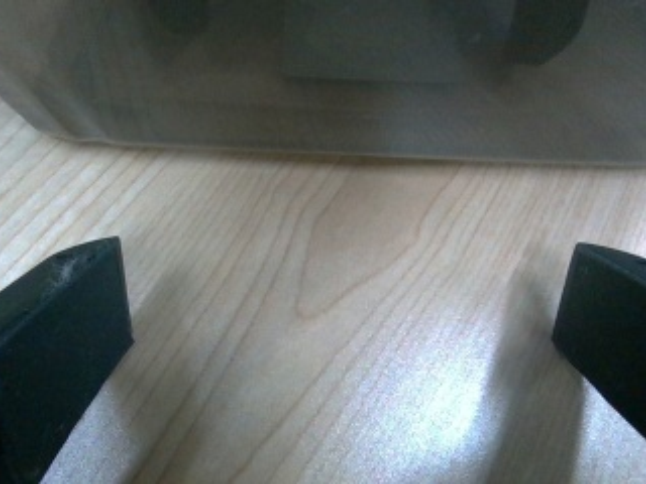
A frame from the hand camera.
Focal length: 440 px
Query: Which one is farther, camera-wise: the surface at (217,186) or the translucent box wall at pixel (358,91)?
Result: The surface at (217,186)
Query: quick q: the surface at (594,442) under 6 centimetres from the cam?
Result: No
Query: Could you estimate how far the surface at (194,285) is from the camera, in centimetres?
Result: 9.9 centimetres
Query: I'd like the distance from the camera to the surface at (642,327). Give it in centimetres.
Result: 6.9 centimetres
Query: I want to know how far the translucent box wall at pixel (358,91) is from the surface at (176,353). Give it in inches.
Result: 2.6 inches
